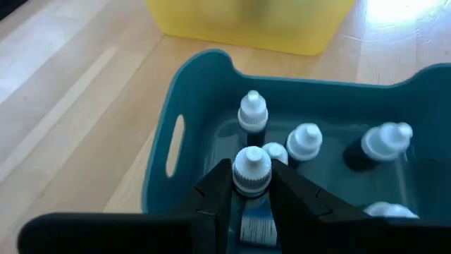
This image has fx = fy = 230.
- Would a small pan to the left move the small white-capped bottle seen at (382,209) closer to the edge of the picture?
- Yes.
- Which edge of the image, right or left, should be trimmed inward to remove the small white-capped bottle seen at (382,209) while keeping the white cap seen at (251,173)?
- Right.
